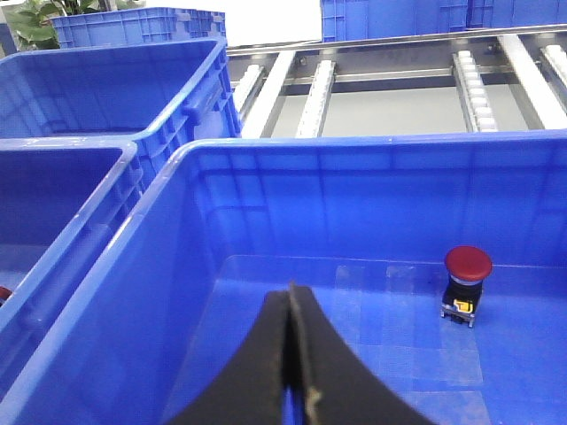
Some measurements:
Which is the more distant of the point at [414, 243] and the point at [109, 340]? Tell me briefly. the point at [414, 243]
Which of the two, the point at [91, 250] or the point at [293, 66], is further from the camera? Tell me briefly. Farther: the point at [293, 66]
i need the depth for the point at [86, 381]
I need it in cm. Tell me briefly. I'd say 29.4 centimetres.
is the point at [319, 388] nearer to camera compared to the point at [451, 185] yes
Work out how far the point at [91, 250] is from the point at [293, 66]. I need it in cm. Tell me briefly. It's about 78.8 centimetres.
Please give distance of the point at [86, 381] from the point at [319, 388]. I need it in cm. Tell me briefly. The distance is about 27.7 centimetres.
